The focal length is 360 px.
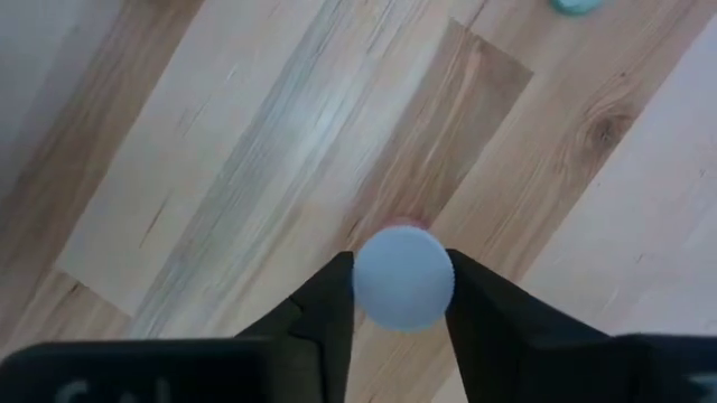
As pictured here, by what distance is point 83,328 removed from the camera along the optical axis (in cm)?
16.9

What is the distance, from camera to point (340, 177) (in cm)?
15.7

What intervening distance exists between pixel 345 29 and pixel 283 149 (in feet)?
0.186

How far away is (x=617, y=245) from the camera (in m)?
0.152

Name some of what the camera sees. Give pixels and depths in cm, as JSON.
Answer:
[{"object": "white cap", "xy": [404, 278], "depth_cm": 9.4}]

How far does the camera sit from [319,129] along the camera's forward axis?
0.511 feet

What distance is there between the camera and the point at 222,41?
0.509 ft

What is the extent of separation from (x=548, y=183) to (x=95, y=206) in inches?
7.89

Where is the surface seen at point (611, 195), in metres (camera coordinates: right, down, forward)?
(0.104, -0.004, 0.150)

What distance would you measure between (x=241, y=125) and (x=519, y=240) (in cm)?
12.9

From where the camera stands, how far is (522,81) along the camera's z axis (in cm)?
14.9

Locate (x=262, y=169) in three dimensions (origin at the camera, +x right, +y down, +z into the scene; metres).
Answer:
(-0.043, -0.015, 0.158)

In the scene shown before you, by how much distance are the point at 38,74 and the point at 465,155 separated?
0.192 metres

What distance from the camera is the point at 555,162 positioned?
15.1cm

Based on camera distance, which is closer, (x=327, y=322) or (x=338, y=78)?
(x=327, y=322)

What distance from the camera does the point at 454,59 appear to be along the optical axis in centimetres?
15.0
